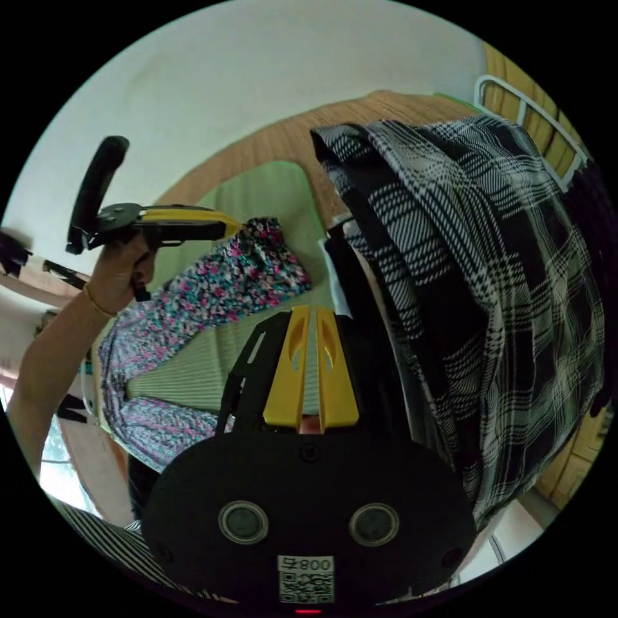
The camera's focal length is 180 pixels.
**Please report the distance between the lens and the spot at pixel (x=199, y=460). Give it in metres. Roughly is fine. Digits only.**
0.04

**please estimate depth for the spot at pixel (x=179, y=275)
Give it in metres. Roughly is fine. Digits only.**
0.26

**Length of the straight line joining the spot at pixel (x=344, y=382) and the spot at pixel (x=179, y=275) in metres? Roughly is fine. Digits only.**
0.32

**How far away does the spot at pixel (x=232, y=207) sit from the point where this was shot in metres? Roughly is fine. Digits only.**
0.26

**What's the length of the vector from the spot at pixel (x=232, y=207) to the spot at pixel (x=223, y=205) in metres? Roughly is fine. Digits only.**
0.03

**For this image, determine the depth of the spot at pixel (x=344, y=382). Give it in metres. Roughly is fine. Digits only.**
0.07

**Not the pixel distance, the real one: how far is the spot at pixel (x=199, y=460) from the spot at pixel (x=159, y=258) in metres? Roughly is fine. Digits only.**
0.44

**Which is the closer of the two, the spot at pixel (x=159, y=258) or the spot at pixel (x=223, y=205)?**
spot at pixel (x=223, y=205)

